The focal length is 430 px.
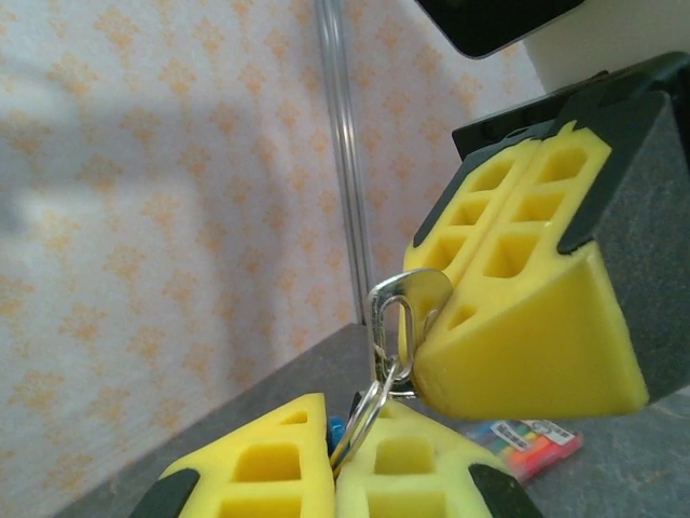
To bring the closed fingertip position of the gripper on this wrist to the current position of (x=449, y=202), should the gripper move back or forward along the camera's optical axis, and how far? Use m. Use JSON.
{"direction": "forward", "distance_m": 0.018}

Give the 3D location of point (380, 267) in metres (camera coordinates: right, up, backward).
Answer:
(0.091, -0.016, -0.960)

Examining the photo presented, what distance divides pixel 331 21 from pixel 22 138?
0.59 meters

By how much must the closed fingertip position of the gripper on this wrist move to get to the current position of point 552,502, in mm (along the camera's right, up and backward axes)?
(232, -230, -366)

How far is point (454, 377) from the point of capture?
7.8 cm

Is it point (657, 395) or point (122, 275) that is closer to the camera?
point (657, 395)

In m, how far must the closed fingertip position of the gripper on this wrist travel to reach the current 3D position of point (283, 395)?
0.67

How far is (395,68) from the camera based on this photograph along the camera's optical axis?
0.80 meters

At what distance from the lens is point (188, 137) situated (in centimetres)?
65.4

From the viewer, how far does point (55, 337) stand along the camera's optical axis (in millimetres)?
538

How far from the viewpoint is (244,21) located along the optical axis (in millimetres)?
709

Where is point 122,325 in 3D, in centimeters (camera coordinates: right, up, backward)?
(-31.0, -9.3, -60.0)

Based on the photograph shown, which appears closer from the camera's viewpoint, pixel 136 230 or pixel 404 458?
pixel 404 458

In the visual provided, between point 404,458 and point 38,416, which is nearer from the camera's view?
point 404,458

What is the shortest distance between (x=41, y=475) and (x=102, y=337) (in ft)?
0.59

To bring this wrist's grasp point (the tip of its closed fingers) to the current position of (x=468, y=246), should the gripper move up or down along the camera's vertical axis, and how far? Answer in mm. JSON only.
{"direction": "up", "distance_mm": 38}

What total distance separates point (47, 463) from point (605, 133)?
27.05 inches

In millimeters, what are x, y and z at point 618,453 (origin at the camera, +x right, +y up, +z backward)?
(338, -235, -510)

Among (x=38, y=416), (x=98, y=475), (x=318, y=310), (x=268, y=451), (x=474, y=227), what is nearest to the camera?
(x=268, y=451)

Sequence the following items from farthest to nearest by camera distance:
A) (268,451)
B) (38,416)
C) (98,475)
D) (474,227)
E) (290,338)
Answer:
(290,338) → (98,475) → (38,416) → (474,227) → (268,451)

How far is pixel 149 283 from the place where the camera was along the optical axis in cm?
62.6

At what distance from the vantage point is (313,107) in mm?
845

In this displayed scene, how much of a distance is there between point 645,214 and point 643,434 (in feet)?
2.02

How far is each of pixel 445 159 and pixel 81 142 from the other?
1.920ft

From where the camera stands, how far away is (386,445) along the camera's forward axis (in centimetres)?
7.1

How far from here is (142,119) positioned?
0.60 metres

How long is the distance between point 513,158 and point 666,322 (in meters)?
0.05
